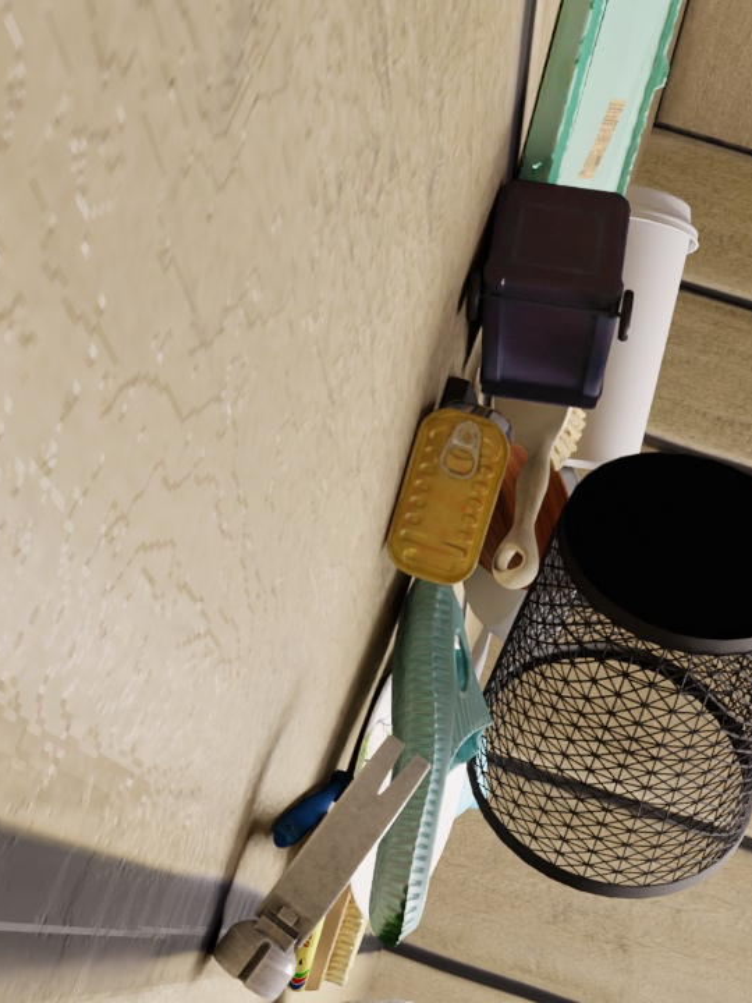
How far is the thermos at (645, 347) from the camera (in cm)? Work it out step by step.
Opposite edges: (656, 189), (591, 469)
Physical size parallel to the image plane ~ 23.9 cm
Size in pixels = sqrt((656 - 591)**2 + (469 - 189)**2) = 287 px
Focal length ~ 1280 px
Distance = focal length * physical size / size in pixels = 1280 * 23.9 / 287 = 106.6 cm
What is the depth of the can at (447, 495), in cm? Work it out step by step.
Opposite edges: (470, 405), (419, 579)
Physical size parallel to the image plane ~ 10.6 cm
Size in pixels = sqrt((470 - 419)**2 + (579 - 405)**2) = 181 px
Distance = focal length * physical size / size in pixels = 1280 * 10.6 / 181 = 75.0 cm
